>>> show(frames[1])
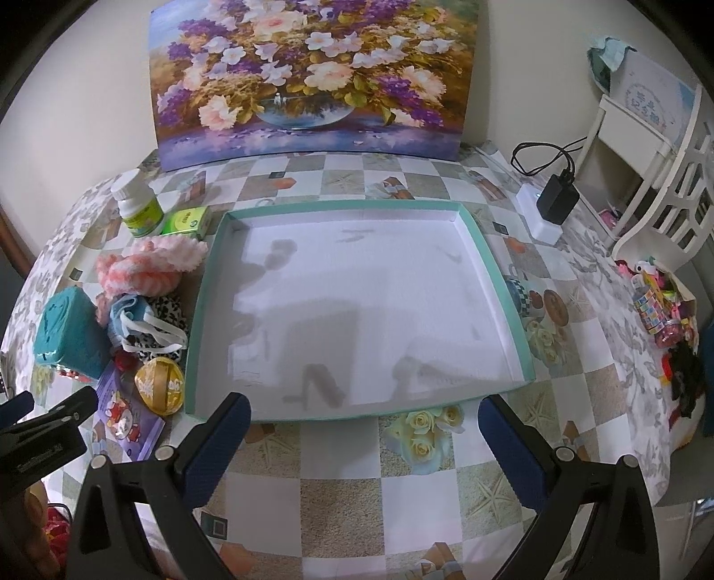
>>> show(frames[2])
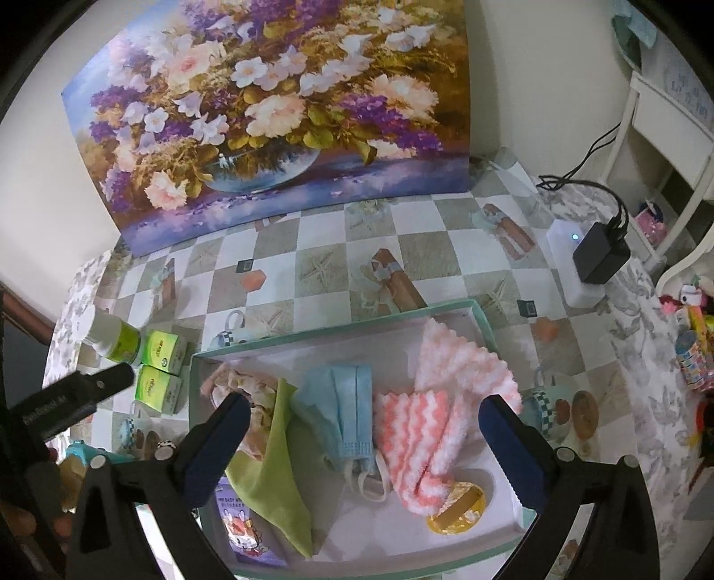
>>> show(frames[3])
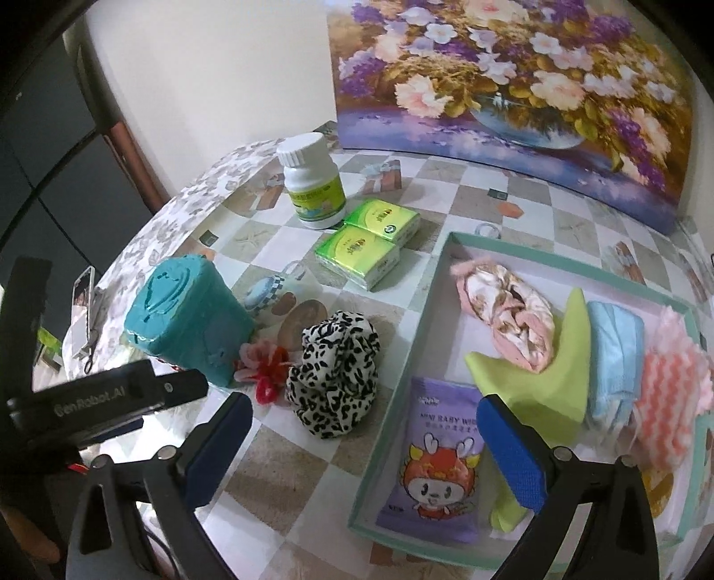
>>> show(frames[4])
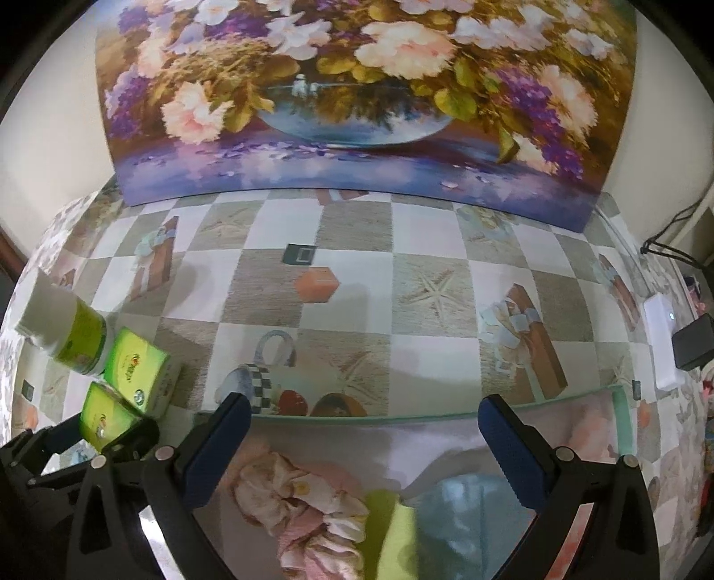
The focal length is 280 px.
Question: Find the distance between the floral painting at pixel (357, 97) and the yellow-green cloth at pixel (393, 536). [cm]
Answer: Best guess: 29.4 cm.

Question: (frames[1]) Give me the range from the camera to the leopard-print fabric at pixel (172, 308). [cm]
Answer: About 21.6 cm.

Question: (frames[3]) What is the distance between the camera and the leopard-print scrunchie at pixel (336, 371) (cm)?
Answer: Looks like 16.9 cm.

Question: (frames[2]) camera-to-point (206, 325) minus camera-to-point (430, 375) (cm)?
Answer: About 8.3 cm further away.

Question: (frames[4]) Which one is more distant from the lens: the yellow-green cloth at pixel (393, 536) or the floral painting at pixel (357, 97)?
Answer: The floral painting is deeper.

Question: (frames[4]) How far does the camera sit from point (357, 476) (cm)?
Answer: The camera is 13.6 cm from point (357, 476).

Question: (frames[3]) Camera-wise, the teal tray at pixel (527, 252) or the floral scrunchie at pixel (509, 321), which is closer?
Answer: The floral scrunchie, it seems.

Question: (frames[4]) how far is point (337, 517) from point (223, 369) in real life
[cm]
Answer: Just about 11.8 cm.

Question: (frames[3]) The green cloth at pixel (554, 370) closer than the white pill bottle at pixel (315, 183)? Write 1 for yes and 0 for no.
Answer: 1

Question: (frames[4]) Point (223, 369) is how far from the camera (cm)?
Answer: Somewhere near 16.6 cm.

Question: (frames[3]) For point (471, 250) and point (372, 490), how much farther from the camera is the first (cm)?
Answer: Estimated 8.5 cm.

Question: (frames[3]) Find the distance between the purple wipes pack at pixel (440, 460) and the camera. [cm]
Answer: 13.6 cm from the camera.

